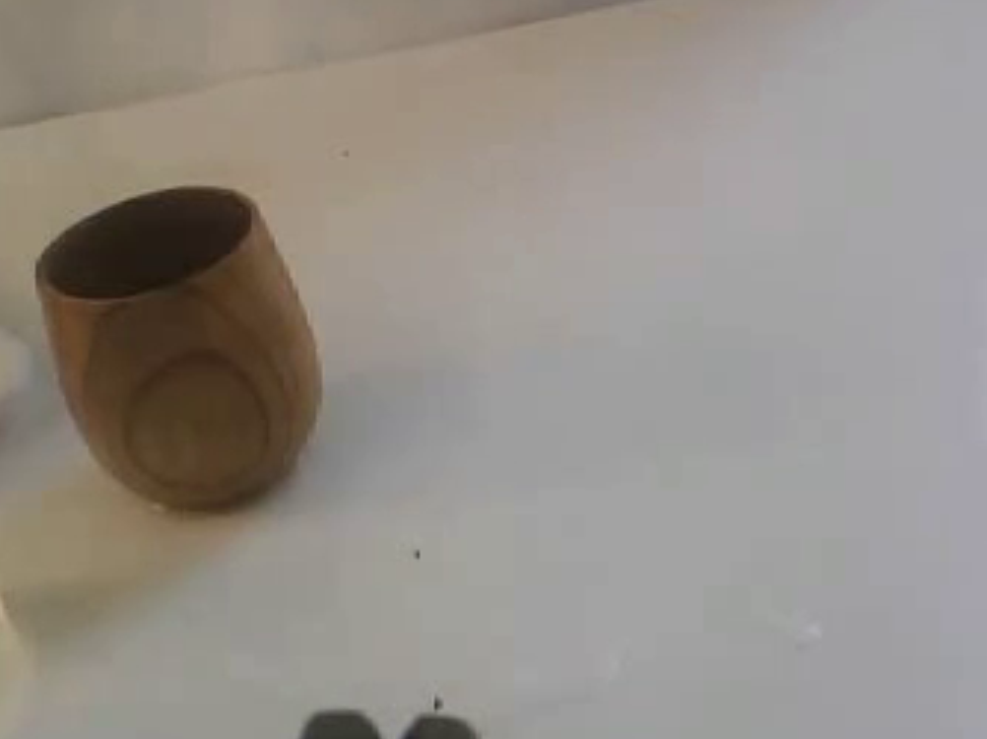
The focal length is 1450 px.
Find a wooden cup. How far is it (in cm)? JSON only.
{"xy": [178, 329], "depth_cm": 42.1}
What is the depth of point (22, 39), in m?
0.779
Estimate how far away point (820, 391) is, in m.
0.447
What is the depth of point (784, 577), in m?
0.384
